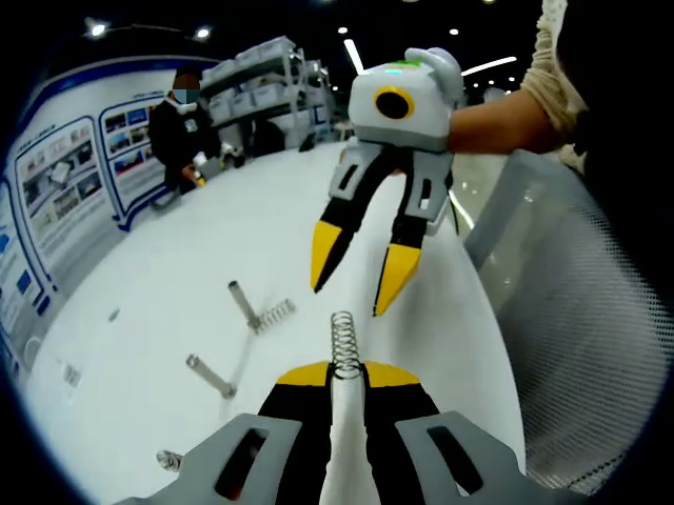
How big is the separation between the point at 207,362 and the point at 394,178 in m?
0.57

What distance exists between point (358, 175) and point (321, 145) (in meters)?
1.48

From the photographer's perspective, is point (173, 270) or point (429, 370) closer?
point (429, 370)

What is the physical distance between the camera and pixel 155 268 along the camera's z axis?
1.186 feet

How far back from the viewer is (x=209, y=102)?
2005mm

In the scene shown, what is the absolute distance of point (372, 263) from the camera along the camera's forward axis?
283 mm

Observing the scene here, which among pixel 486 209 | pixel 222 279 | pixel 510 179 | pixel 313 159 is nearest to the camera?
pixel 510 179

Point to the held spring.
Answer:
(344, 341)

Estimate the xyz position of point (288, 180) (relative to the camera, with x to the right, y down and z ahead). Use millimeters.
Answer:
(-177, -259, 706)

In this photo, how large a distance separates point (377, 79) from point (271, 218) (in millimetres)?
386

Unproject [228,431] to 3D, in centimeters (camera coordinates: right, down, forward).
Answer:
(-3.3, 5.1, 4.4)

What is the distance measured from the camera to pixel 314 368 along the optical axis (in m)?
0.10

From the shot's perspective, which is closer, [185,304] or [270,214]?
[185,304]

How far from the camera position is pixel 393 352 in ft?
0.58

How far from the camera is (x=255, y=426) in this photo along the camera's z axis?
48 millimetres

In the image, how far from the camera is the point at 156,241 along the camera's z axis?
493mm

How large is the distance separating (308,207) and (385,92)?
0.37 m

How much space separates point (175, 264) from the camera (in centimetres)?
35.8
